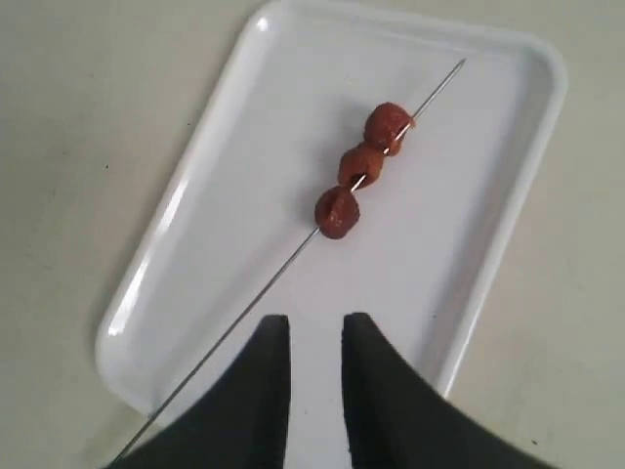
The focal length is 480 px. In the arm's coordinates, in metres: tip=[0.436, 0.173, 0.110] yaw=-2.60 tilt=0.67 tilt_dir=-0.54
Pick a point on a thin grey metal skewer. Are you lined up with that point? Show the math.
Thin grey metal skewer: pixel (420, 111)
Spot straight below the gripper: (398, 338)
Error right in the picture ≈ 0.015 m
Error up in the picture ≈ 0.117 m
Picture right, in the arm's axes = (cos(yaw), sin(yaw)) = (cos(-2.60), sin(-2.60)) = (-0.857, -0.516)
Picture up, in the arm's axes = (-sin(yaw), cos(yaw)) = (0.516, -0.857)
Move = error right × picture right + error up × picture up = 0.015 × (-0.857, -0.516) + 0.117 × (0.516, -0.857) = (0.048, -0.108) m
Goal = tip + move = (0.436, 0.173) + (0.048, -0.108) = (0.484, 0.065) m
Distance to move = √(0.048² + (-0.108)²) = 0.118 m
Lined up (within 0.02 m)? 0.118 ≥ 0.02, so no
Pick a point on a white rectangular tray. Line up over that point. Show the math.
White rectangular tray: pixel (311, 67)
Spot straight below the gripper: (398, 338)
Error right in the picture ≈ -0.048 m
Error up in the picture ≈ 0.155 m
Picture right, in the arm's axes = (cos(yaw), sin(yaw)) = (cos(-2.60), sin(-2.60)) = (-0.857, -0.516)
Picture up, in the arm's axes = (-sin(yaw), cos(yaw)) = (0.516, -0.857)
Move = error right × picture right + error up × picture up = -0.048 × (-0.857, -0.516) + 0.155 × (0.516, -0.857) = (0.121, -0.108) m
Goal = tip + move = (0.436, 0.173) + (0.121, -0.108) = (0.557, 0.065) m
Distance to move = √(0.121² + (-0.108)²) = 0.162 m
Lined up already (within 0.02 m)? 0.162 ≥ 0.02, so no
